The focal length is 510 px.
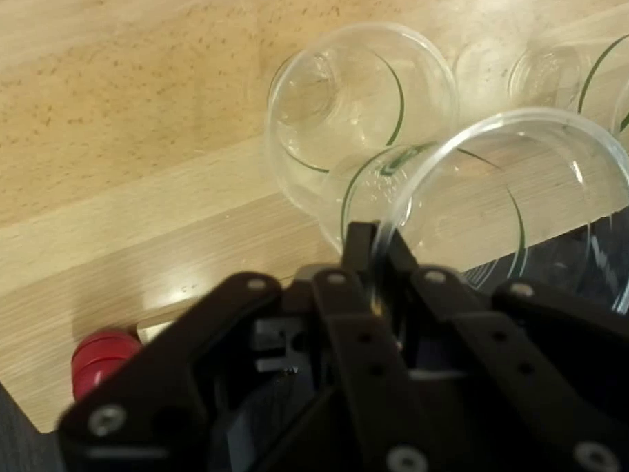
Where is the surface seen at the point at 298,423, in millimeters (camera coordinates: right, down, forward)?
(-3, 31, 84)

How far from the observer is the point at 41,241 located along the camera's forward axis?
0.319 metres

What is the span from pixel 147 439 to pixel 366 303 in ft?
0.181

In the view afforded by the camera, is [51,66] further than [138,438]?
Yes

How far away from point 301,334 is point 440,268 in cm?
4.3

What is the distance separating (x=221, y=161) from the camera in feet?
1.087

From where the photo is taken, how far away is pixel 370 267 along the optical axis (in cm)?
13.9

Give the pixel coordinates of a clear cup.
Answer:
[576,194]

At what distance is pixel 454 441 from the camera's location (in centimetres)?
8.1

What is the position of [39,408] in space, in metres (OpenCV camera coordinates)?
(-0.203, 0.128, 0.363)

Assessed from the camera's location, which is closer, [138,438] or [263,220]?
[138,438]

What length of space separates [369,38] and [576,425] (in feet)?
0.965

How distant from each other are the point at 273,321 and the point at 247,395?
18 mm

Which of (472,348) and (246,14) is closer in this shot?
(472,348)

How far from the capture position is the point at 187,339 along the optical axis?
9.9cm

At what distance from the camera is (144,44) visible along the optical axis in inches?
11.55

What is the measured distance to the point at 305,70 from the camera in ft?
1.060

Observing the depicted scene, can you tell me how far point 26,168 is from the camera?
0.301 m
